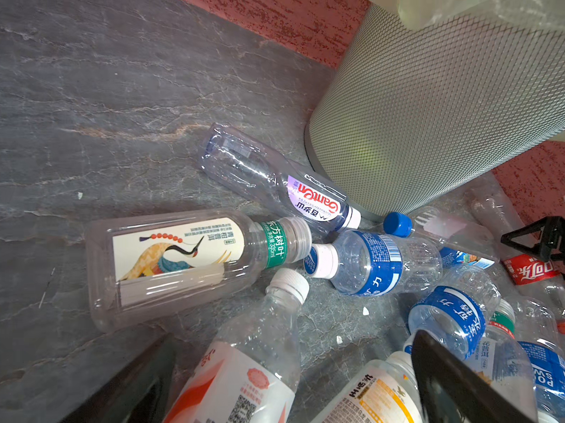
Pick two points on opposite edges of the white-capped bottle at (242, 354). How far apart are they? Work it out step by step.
Physical span ≈ 5.9 cm
Edges: (214, 337), (296, 388)
Span in pixels = √((296 − 214)² + (388 − 337)²) = 97 px
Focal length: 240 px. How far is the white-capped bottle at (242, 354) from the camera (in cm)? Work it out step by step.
Depth = focal length × physical span ÷ span in pixels = 240 × 5.9 ÷ 97 = 14.6 cm
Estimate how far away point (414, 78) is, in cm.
21.2
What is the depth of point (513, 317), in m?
0.311
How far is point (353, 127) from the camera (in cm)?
27.6
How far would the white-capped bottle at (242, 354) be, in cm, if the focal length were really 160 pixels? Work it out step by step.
Depth = focal length × physical span ÷ span in pixels = 160 × 5.9 ÷ 97 = 9.7 cm
